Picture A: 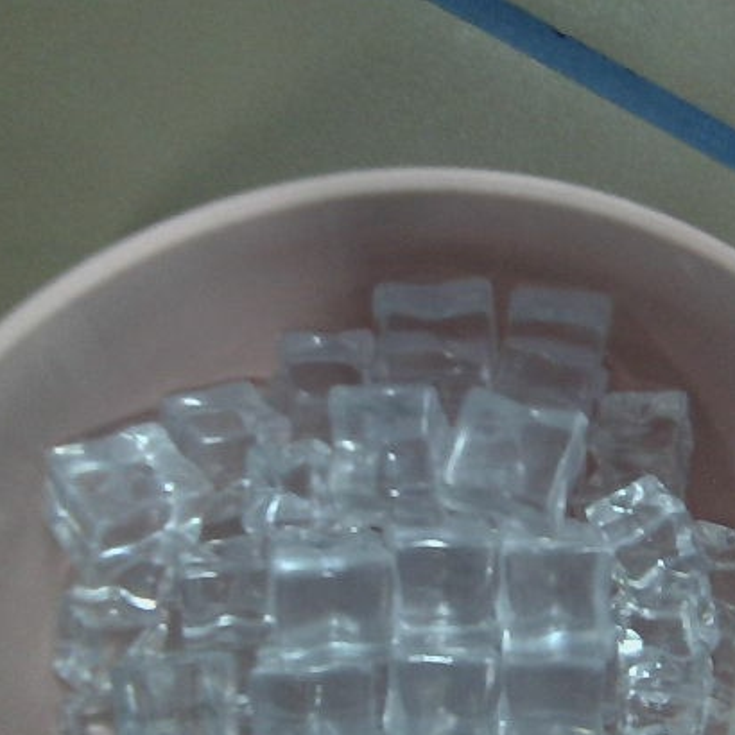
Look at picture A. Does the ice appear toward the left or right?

right

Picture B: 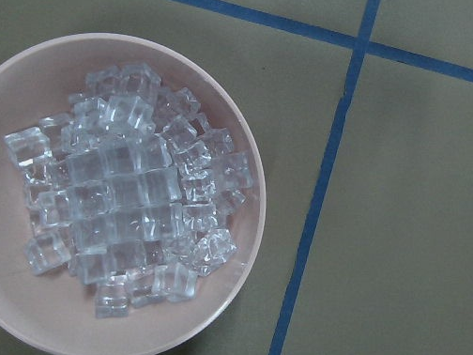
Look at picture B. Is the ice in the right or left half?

left

